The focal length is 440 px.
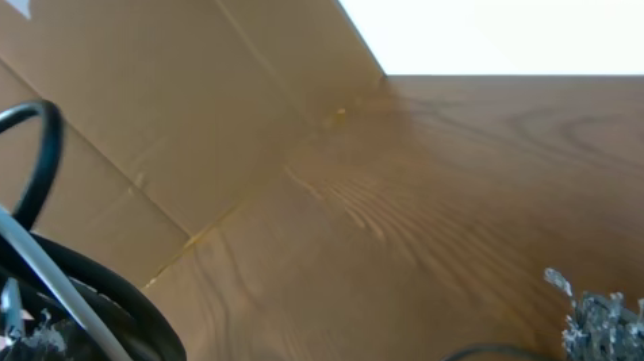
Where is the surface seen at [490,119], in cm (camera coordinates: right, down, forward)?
(24.9, -9.0, 63.7)

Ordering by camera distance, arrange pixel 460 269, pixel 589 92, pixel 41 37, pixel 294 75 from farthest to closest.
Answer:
pixel 294 75 → pixel 41 37 → pixel 589 92 → pixel 460 269

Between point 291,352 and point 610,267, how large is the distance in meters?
0.35

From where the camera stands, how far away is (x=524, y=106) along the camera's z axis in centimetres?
60.9

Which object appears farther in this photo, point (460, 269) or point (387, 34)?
point (387, 34)

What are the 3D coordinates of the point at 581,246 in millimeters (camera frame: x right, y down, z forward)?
(235, 60, 385)

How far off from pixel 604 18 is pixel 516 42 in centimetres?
15.1

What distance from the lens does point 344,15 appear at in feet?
3.32

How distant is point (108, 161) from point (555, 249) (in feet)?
2.76

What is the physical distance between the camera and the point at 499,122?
616 mm

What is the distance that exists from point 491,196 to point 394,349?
0.695 ft

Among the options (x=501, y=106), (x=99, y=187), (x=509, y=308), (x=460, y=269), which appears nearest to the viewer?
(x=509, y=308)

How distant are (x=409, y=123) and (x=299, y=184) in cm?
25.2

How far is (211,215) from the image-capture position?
101.6 centimetres

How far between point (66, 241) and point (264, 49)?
0.58 meters

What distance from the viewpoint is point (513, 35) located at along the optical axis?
63.3cm

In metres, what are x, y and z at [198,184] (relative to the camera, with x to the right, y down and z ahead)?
(-0.274, 0.009, 0.991)

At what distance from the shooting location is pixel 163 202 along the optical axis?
974mm

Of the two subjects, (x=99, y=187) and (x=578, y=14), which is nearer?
(x=578, y=14)

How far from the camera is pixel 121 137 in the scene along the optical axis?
0.91m

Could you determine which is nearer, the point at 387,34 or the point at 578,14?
the point at 578,14

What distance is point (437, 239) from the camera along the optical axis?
51.2cm

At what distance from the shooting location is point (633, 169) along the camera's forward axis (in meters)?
0.41
